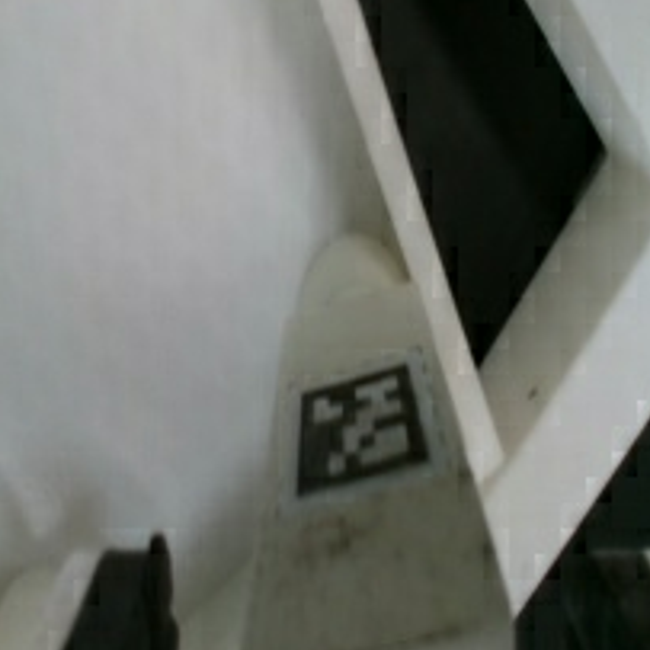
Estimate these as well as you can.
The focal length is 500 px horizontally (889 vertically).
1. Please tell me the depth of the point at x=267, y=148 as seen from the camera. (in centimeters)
Approximately 13.2 cm
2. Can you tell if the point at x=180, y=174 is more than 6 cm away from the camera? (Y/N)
Y
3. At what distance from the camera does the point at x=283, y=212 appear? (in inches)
Approximately 5.3 in
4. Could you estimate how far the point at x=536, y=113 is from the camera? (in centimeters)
Approximately 12.9 cm
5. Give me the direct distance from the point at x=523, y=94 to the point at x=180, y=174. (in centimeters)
Approximately 9.0 cm
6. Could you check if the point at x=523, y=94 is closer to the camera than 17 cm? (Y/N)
Y
